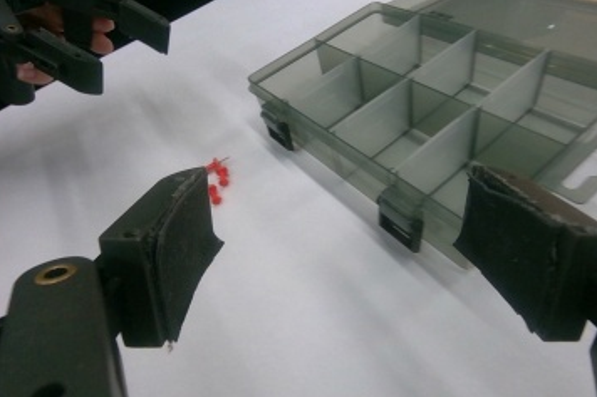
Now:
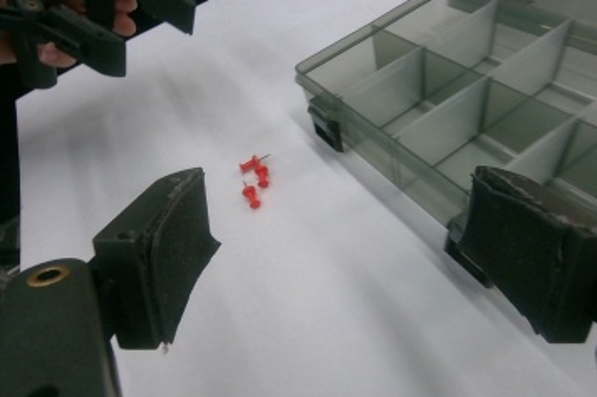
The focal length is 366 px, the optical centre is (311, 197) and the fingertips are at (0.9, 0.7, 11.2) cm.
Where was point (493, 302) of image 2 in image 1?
[420, 264]
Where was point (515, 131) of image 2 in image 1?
[437, 124]
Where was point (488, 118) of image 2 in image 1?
[416, 114]
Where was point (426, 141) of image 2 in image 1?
[363, 136]
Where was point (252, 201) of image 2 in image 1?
[213, 198]
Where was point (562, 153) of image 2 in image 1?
[471, 140]
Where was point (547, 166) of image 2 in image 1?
[460, 151]
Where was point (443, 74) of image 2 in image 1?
[377, 79]
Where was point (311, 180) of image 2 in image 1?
[266, 176]
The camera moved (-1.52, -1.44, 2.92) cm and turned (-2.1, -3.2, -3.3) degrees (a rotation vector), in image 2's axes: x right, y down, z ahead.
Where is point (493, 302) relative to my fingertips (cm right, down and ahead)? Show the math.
Match in image 1: (420, 264)
Lens distortion: small
Corrected for the turn = (420, 264) rotated by (2.1, 3.2, 3.3) degrees = (438, 258)
Disparity in x = 438 − 493 = -55 px
Pixels from centre = 438 − 311 = 127 px
Depth = (focal length × move right − pixels from centre × move ahead) ÷ disparity = (366 × (-1.52) − 127 × 2.92) ÷ (-55) = (-556.32 − 370.84) ÷ (-55) = -927.16 ÷ (-55) = 16.9 cm
Right of the camera = (x − centre x) × depth ÷ focal length = (493 − 311) × 16.9 ÷ 366 = 8.4 cm
Down from the camera = (y − centre y) × depth ÷ focal length = (302 − 197) × 16.9 ÷ 366 = 4.8 cm
From the fingertips = (right, down, depth) − fingertips = (8.4, 4.8, 16.9) − (0.9, 0.7, 11.2) = (7.5, 4.1, 5.7) cm
Is that point where the fingertips would close? no
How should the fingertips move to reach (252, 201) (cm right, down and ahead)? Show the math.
Match in image 1: (213, 198)
Lens distortion: small
Corrected for the turn = (213, 198) rotated by (2.1, 3.2, 3.3) degrees = (235, 180)
Disparity in y = 180 − 201 = -21 px
Pixels from centre = 180 − 197 = -17 px
Depth = (focal length × move down − pixels from centre × move ahead) ÷ disparity = (366 × (-1.44) − (-17) × 2.92) ÷ (-21) = (-527.04 − (-49.64)) ÷ (-21) = -477.4 ÷ (-21) = 22.7 cm
Right of the camera = (x − centre x) × depth ÷ focal length = (252 − 311) × 22.7 ÷ 366 = -3.7 cm
Down from the camera = (y − centre y) × depth ÷ focal length = (201 − 197) × 22.7 ÷ 366 = 0.2 cm
From the fingertips = (right, down, depth) − fingertips = (-3.7, 0.2, 22.7) − (0.9, 0.7, 11.2) = (-4.6, -0.5, 11.5) cm
Is that point where the fingertips would close? no
